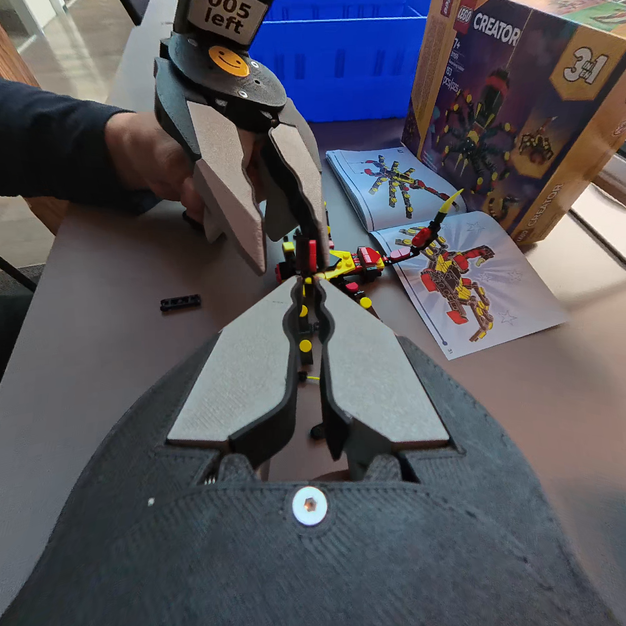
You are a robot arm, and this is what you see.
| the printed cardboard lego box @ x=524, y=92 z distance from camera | 198 mm |
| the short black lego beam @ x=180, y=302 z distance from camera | 216 mm |
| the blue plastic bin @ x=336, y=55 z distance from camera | 320 mm |
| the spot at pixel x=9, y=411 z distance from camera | 176 mm |
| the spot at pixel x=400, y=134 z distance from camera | 373 mm |
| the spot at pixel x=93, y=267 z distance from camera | 240 mm |
